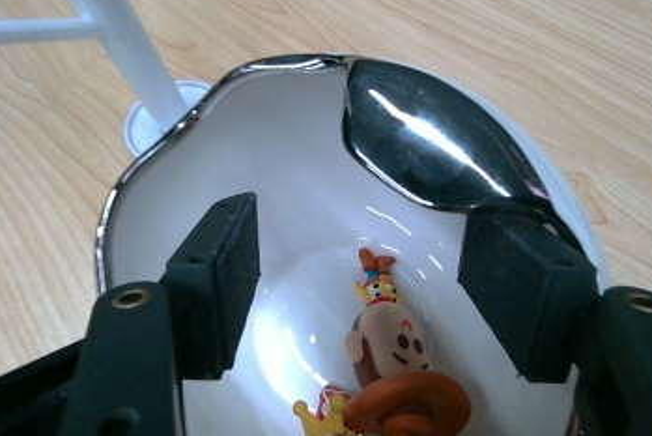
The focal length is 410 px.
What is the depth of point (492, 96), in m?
0.227
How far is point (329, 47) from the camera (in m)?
0.257
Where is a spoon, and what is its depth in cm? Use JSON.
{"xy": [423, 143], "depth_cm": 7.9}
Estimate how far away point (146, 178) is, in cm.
12.3
